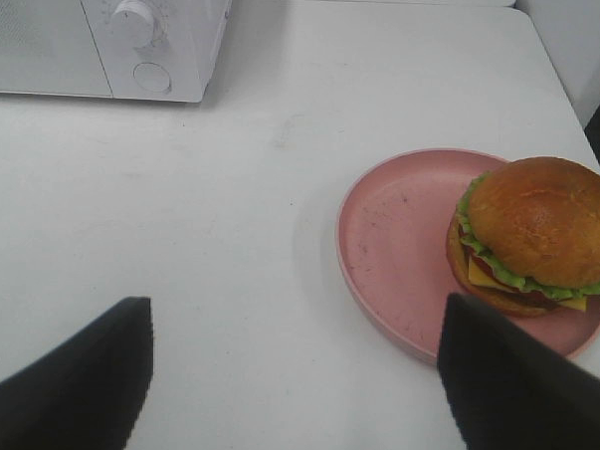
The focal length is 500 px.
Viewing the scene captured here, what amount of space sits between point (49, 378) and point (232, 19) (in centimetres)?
63.0

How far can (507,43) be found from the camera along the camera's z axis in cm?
61.6

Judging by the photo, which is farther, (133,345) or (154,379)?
(154,379)

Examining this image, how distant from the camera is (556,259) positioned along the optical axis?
1.077 feet

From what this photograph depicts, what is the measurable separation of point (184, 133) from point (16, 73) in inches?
6.97

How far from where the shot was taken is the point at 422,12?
25.80 inches

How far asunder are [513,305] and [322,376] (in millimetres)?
146

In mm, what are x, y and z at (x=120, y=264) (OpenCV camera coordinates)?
(-148, 32, 413)

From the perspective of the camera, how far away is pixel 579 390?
79 millimetres

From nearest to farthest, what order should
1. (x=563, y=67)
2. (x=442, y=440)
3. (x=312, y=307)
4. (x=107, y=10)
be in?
1. (x=442, y=440)
2. (x=312, y=307)
3. (x=107, y=10)
4. (x=563, y=67)

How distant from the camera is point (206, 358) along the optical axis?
36.6cm

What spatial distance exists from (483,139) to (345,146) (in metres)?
0.14

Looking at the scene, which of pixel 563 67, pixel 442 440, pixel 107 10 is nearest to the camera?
pixel 442 440

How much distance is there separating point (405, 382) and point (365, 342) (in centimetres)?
3.8

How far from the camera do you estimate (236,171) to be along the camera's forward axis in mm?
477

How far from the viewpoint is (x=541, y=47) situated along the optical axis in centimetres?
61.2

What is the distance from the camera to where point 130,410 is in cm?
10.7

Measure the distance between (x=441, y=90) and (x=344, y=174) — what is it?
17.6 cm

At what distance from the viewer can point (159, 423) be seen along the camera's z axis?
1.116 feet

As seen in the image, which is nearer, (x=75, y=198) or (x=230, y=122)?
(x=75, y=198)

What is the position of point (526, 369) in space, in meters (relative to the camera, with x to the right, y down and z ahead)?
(0.038, 0.024, 0.085)

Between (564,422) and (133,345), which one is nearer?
(564,422)

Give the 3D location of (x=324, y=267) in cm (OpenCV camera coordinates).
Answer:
(2.1, 3.5, 41.4)
